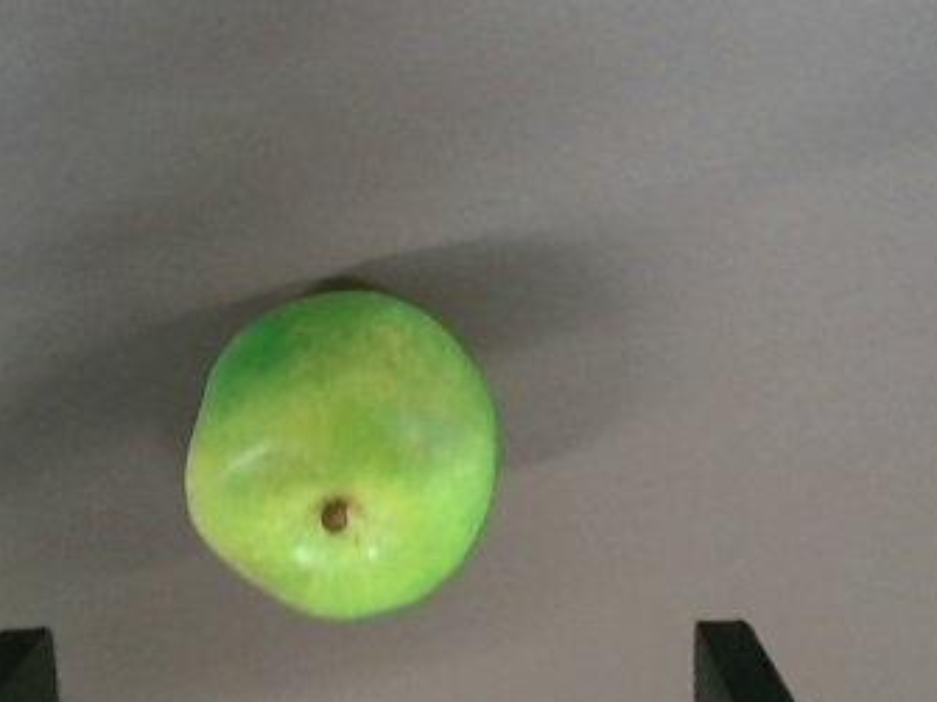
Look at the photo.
The forward distance from the fingertips along the approach axis to the apple at column 348, row 448 is 9 centimetres.
Aligning the TCP with the apple at column 348, row 448 requires a shift to the left.
